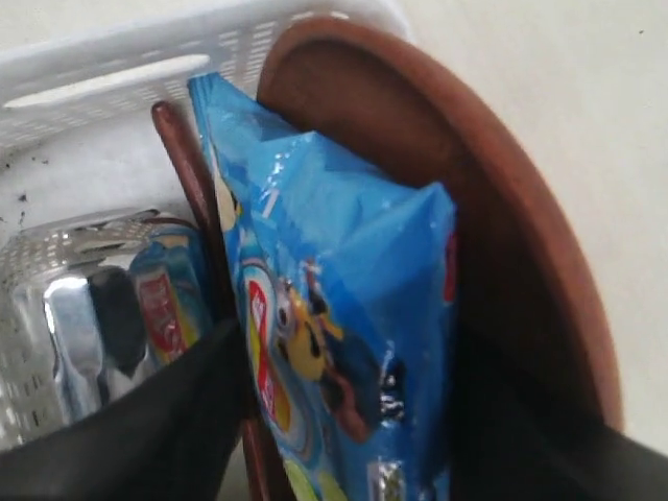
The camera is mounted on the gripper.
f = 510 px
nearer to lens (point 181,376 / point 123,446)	point 123,446
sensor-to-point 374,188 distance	0.09 meters
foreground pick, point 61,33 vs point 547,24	point 61,33
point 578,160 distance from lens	0.23 meters
